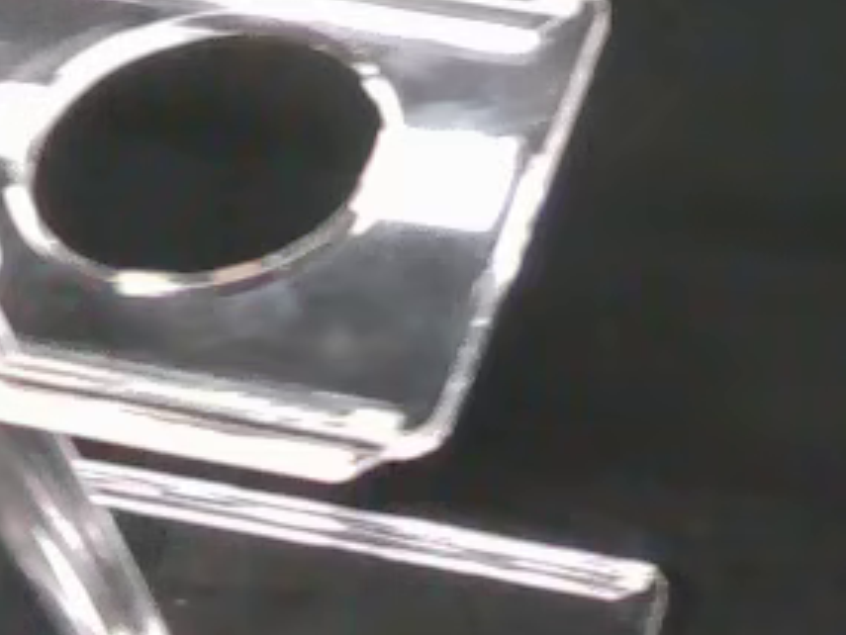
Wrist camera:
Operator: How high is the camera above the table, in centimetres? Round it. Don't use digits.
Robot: Thirty-five centimetres
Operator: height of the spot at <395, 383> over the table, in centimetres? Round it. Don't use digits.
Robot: Nineteen centimetres
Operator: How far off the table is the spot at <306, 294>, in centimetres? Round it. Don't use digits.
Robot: Nineteen centimetres
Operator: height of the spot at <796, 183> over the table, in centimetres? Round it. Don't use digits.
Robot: Zero centimetres
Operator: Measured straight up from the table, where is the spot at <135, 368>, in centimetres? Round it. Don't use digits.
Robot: Nineteen centimetres
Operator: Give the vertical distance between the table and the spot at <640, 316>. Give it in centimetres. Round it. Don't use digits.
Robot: Zero centimetres
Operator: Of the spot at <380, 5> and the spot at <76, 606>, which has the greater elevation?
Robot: The spot at <380, 5>
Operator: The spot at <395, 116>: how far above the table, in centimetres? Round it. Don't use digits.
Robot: Nineteen centimetres
